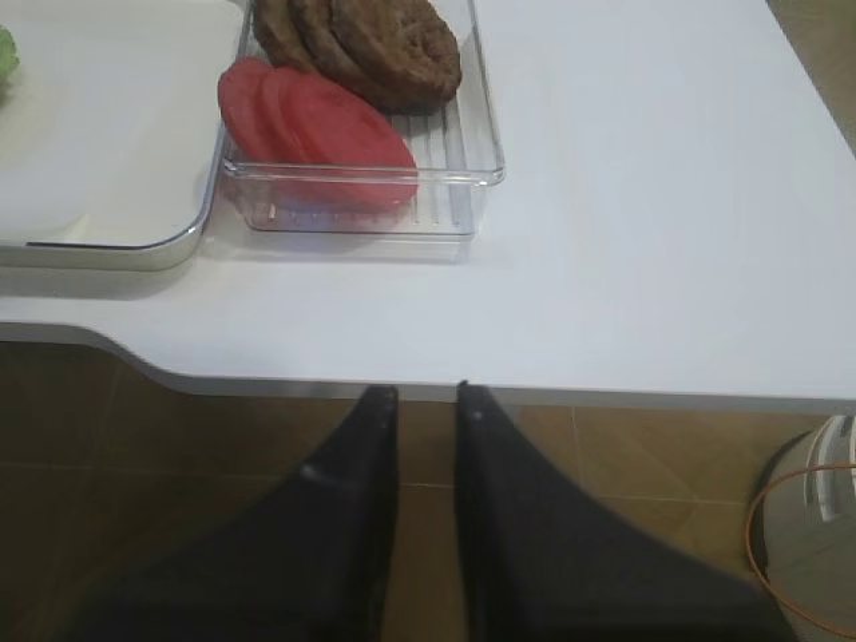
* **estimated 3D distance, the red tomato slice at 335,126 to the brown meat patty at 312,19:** 7.5 centimeters
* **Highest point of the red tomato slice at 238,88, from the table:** 6.1 centimeters
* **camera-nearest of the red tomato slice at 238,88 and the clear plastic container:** the red tomato slice
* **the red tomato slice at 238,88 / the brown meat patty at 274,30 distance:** 6.4 centimeters
